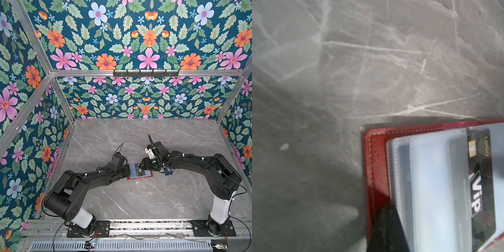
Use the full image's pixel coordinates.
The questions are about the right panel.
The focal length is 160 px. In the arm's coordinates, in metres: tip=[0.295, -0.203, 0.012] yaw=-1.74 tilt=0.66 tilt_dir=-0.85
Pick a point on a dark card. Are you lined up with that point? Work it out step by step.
Dark card: at (480, 178)
Spot straight below the gripper: (386, 213)
Gap right in the picture ≈ 0.077 m
Gap up in the picture ≈ 0.012 m
Picture right, in the arm's axes = (cos(yaw), sin(yaw)) = (cos(-1.74), sin(-1.74)) = (-0.168, -0.986)
Picture up, in the arm's axes = (-sin(yaw), cos(yaw)) = (0.986, -0.168)
Move = gap right · picture right + gap up · picture up = 0.077 · (-0.168, -0.986) + 0.012 · (0.986, -0.168) = (-0.001, -0.078) m
Goal = tip + move = (0.295, -0.203) + (-0.001, -0.078) = (0.294, -0.281) m
Distance to move = √((-0.001)² + (-0.078)²) = 0.078 m
Lined up (within 0.02 m)? 0.078 ≥ 0.02, so no
